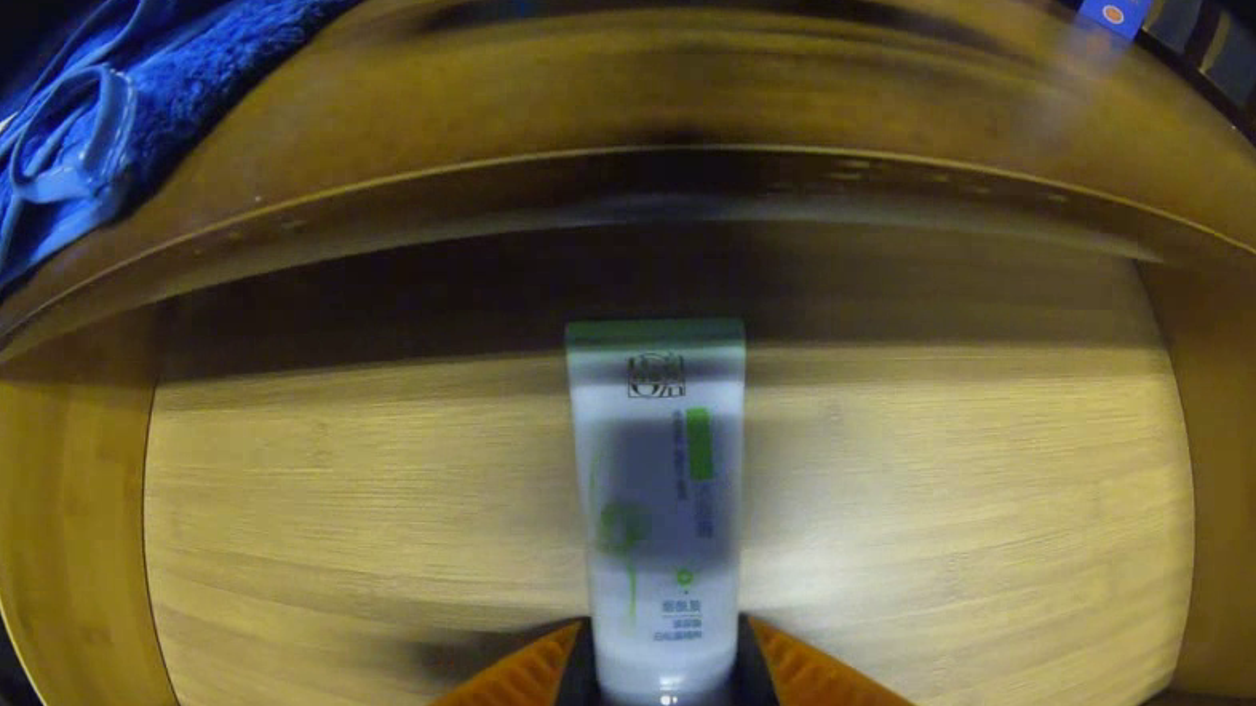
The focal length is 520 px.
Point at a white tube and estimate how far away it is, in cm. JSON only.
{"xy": [657, 510], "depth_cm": 10.3}
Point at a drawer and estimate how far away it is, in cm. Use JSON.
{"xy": [301, 529], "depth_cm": 12.2}
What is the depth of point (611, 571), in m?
0.105
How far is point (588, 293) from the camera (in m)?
0.126
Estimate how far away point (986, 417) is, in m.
0.123
